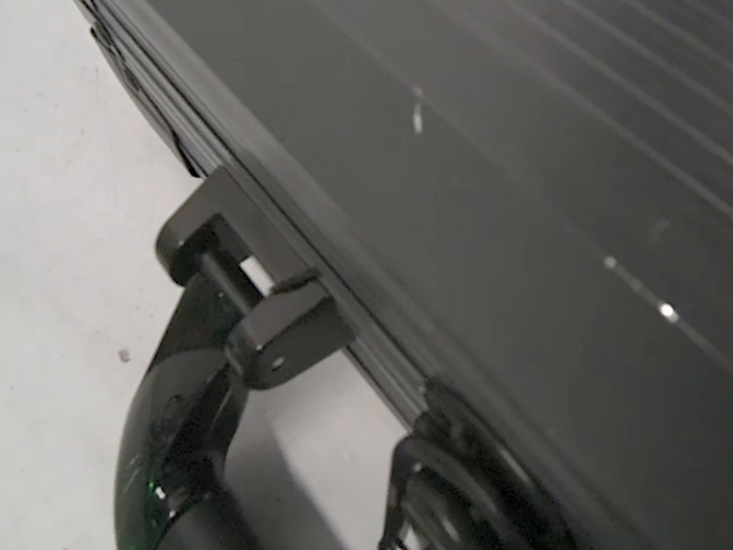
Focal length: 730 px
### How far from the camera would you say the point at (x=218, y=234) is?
135 mm

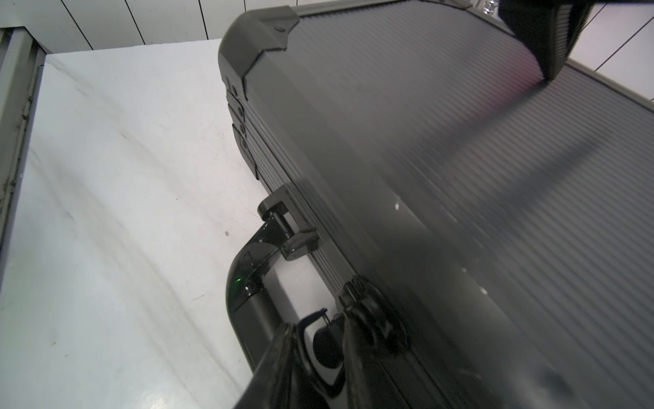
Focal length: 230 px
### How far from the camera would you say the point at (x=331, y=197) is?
88 mm

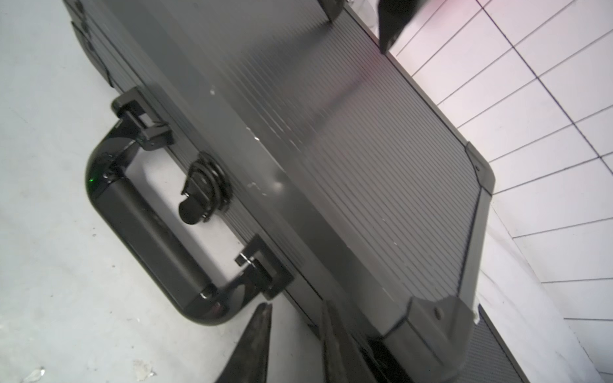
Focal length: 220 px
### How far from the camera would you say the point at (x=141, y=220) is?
139 mm

